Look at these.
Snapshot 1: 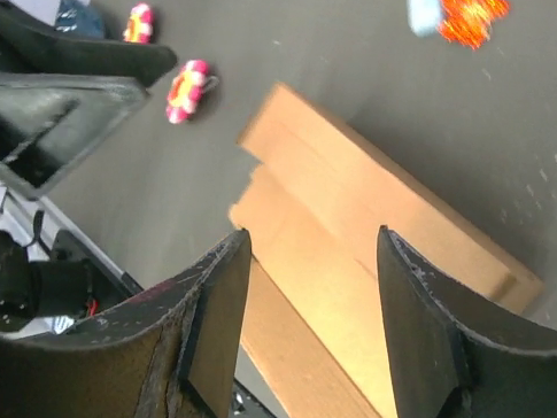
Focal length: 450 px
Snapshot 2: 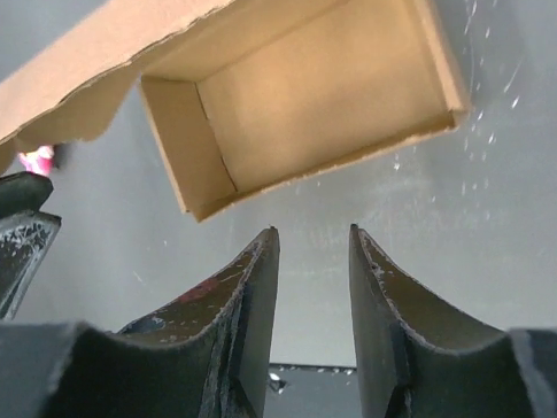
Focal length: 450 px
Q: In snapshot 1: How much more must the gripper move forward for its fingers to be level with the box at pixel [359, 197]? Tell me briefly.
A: The approach-axis offset between the TCP and the box at pixel [359, 197] is 62 millimetres.
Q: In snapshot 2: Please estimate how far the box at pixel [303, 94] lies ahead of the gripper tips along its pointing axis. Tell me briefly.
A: The approach-axis offset between the TCP and the box at pixel [303, 94] is 149 millimetres.
